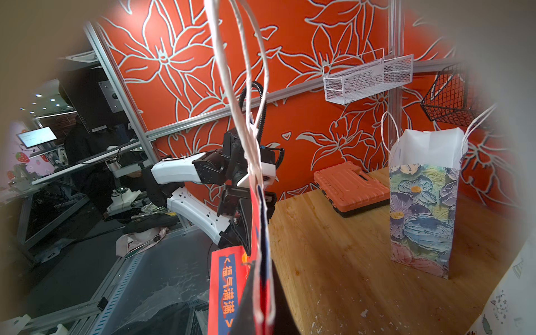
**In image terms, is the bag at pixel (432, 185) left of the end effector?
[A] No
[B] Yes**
A

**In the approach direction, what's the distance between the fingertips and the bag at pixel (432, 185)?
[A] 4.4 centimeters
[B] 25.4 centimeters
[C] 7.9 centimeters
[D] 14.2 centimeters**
B

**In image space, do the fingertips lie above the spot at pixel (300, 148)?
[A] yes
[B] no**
B

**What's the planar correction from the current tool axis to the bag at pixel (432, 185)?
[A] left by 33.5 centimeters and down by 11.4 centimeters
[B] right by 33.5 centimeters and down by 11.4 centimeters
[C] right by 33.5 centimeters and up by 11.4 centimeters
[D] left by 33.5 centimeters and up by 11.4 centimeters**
B

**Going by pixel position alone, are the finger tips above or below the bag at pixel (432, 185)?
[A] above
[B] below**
B

